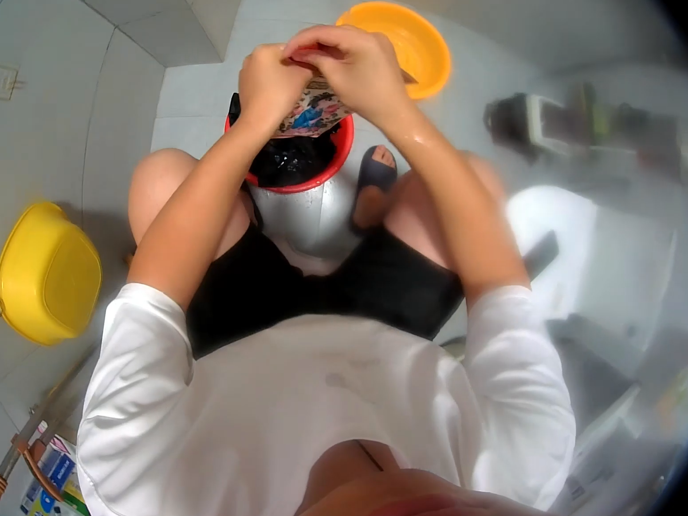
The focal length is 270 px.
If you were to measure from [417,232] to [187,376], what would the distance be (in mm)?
361

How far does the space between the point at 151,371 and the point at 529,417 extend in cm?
35.9

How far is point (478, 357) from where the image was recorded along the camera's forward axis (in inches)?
10.45

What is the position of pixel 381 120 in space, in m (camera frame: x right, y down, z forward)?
(0.042, -0.141, 0.256)

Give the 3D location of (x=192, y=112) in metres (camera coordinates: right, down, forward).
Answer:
(-0.449, -0.441, 0.648)

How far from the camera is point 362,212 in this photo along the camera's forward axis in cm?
77.2

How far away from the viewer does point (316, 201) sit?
0.876 m

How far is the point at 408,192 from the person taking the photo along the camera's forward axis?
0.417m

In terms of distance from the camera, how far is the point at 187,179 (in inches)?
10.15

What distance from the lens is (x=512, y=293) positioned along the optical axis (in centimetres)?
29.4

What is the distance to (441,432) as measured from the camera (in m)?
0.202

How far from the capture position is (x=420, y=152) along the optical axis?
267 millimetres

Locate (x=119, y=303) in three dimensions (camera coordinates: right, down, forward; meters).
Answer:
(-0.251, 0.054, 0.229)

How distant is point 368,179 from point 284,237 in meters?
0.308

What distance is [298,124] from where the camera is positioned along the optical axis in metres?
0.421
